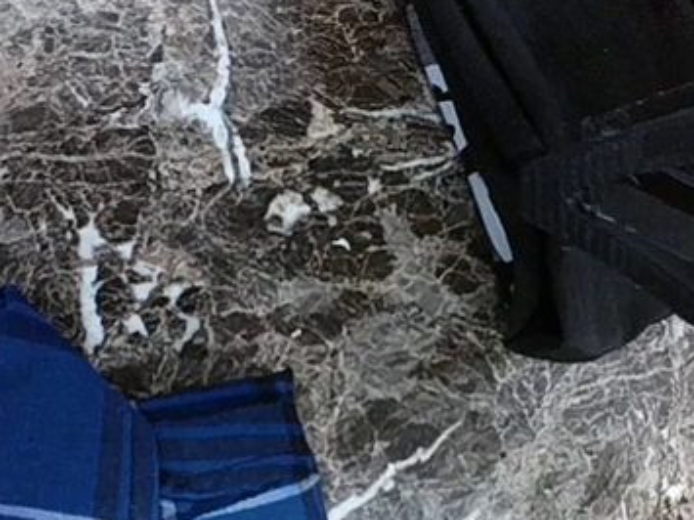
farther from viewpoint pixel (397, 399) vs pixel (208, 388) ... pixel (397, 399)
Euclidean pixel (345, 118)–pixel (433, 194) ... 44mm
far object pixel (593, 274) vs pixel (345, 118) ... pixel (345, 118)
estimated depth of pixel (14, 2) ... 197mm
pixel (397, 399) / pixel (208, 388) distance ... 73mm
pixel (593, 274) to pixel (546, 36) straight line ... 83mm
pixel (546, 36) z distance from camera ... 215mm
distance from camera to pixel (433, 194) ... 252mm
